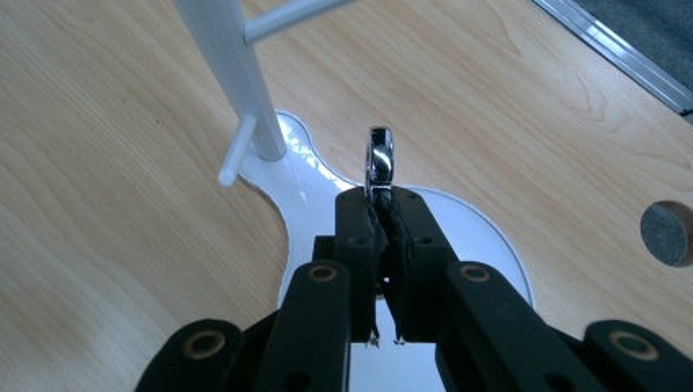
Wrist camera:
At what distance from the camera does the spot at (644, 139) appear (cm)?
Estimated at 27.6 centimetres.
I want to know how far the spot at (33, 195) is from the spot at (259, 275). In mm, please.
Best guess: 173 millimetres.
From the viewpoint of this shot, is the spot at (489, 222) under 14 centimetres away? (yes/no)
no
